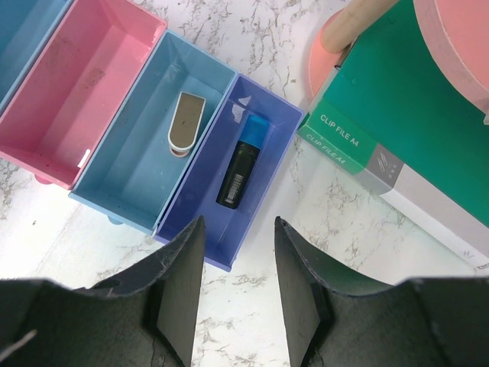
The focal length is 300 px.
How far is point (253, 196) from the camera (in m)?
0.306
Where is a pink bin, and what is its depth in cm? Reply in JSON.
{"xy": [56, 118], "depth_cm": 30.6}
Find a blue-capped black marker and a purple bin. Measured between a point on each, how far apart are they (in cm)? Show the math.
Blue-capped black marker: at (250, 143), depth ≈ 32.9 cm
Purple bin: at (194, 199), depth ≈ 33.2 cm
Difference in the image plane ≈ 8.7 cm
Depth difference = 33.2 − 32.9 = 0.3 cm
Total distance = √(difference in the image plane² + depth difference²) = √(8.7² + 0.3²) = 8.7 cm
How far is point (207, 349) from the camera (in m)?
0.337
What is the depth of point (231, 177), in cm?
32.8
